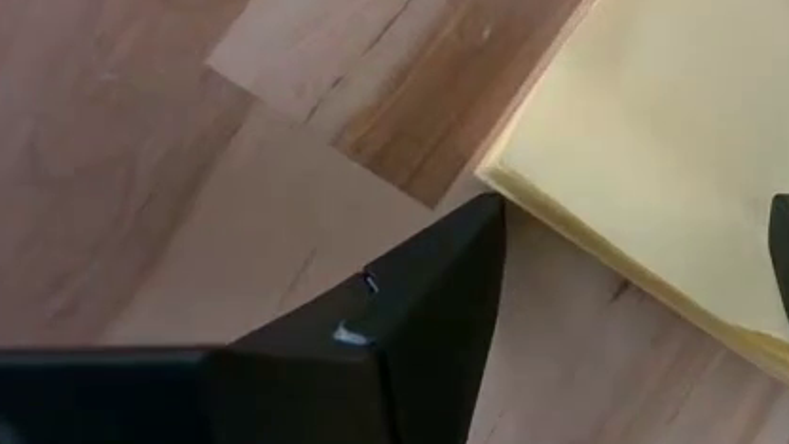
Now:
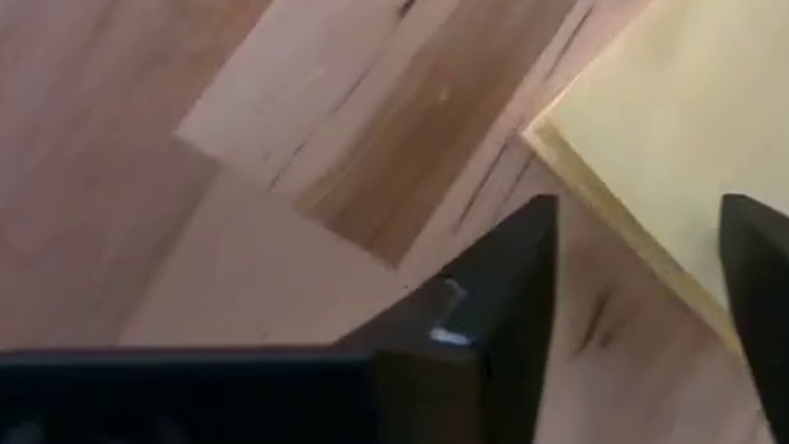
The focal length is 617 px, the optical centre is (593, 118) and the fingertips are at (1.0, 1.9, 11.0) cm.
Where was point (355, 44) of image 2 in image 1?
out of view
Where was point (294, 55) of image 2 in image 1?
out of view
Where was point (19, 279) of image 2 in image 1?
[52, 206]
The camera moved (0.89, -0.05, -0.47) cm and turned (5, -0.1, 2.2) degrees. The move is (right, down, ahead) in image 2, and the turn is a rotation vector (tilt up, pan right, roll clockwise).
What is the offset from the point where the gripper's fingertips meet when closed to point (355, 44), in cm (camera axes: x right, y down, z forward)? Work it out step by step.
Same point in image 1: out of view, so can't triangulate
Depth ~ 11.4 cm
Right of the camera = (x - centre x) * depth / focal length = (355 - 593) * 11.4 / 617 = -4.4 cm
Down from the camera = (y - centre y) * depth / focal length = (44 - 118) * 11.4 / 617 = -1.4 cm
Offset = (right, down, depth) - fingertips = (-4.4, -1.4, 11.4) - (1.0, 1.9, 11.0) = (-5.4, -3.3, 0.4) cm
Is that point where the fingertips would close? no
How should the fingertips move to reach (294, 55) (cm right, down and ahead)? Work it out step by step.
Same point in image 1: out of view, so can't triangulate
Depth ~ 11.2 cm
Right of the camera = (x - centre x) * depth / focal length = (294 - 593) * 11.2 / 617 = -5.4 cm
Down from the camera = (y - centre y) * depth / focal length = (55 - 118) * 11.2 / 617 = -1.1 cm
Offset = (right, down, depth) - fingertips = (-5.4, -1.1, 11.2) - (1.0, 1.9, 11.0) = (-6.4, -3.0, 0.2) cm
Is that point where the fingertips would close? no
